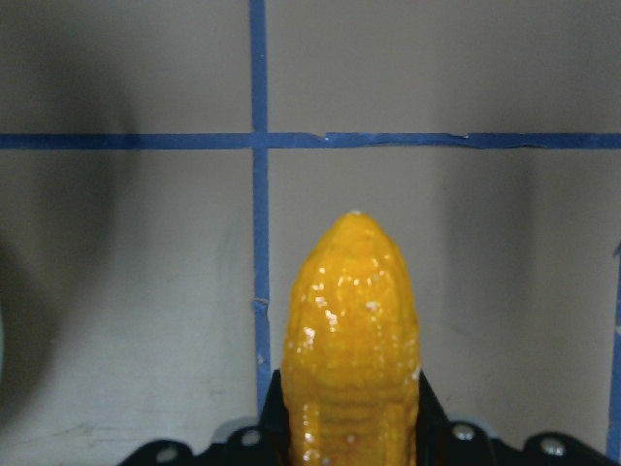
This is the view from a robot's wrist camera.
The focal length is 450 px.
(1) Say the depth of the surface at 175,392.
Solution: The camera is separated from the surface at 175,392 by 30.6 cm.
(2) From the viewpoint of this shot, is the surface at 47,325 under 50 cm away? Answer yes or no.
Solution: Yes
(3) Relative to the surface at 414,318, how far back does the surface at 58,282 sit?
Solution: With the surface at 414,318 set to zero depth, the surface at 58,282 sits at 15.9 cm.
